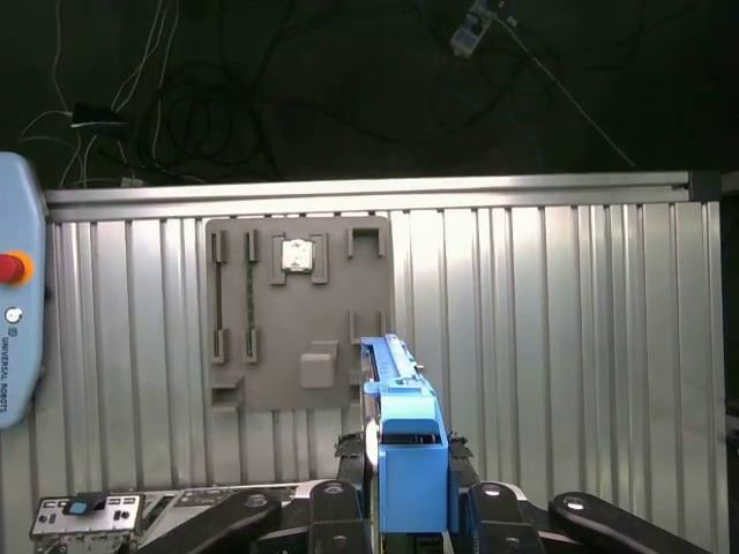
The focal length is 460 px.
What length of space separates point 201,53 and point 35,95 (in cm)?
50.6

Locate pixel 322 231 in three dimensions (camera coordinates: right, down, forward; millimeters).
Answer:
(-52, -57, 515)

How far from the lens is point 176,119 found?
4.331 feet

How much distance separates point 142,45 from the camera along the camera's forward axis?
1316mm

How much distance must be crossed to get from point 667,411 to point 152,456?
1.989 ft

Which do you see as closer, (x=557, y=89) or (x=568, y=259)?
(x=568, y=259)

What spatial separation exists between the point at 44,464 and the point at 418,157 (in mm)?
1125

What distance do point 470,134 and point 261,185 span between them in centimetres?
97.7

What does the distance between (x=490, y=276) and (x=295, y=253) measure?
0.738ft

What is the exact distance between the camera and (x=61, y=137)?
1323 millimetres

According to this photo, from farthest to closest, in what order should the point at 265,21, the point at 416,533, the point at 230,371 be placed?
the point at 265,21 → the point at 230,371 → the point at 416,533

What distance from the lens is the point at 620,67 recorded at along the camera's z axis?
1.353 m

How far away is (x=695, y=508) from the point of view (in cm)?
54.2

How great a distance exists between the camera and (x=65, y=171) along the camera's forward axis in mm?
1324

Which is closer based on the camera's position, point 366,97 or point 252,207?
point 252,207

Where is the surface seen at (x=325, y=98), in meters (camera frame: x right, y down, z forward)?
(-0.128, -0.532, 1.318)

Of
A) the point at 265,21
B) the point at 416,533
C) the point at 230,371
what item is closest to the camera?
the point at 416,533

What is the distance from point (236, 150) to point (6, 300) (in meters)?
0.937

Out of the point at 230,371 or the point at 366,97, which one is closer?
the point at 230,371

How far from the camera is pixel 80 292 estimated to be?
513 millimetres

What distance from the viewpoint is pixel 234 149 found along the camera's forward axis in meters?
1.322

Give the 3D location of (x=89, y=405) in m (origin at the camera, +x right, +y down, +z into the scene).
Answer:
(-0.319, 0.140, 0.515)

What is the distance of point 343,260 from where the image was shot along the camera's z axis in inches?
20.35
